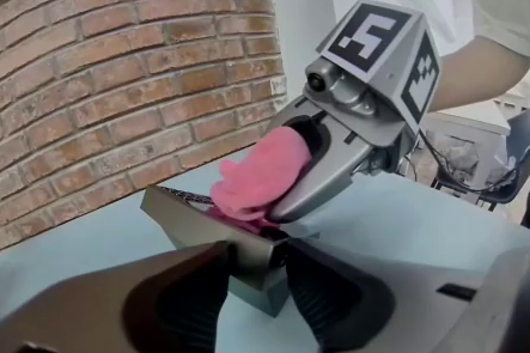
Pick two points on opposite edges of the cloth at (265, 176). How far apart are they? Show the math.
Physical span ≈ 4.0 cm
Opposite edges: (245, 158), (284, 194)
Span in the image = √((284 − 245)² + (194 − 158)²) = 53 px
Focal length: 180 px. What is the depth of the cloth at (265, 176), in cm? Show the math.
Distance from the camera = focal length × physical span / span in the image = 180 × 4.0 / 53 = 13.6 cm
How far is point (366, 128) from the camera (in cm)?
11.4
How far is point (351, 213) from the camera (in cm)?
24.7
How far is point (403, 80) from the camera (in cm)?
7.7
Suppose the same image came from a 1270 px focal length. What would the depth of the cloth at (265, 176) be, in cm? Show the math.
Distance from the camera = focal length × physical span / span in the image = 1270 × 4.0 / 53 = 95.8 cm
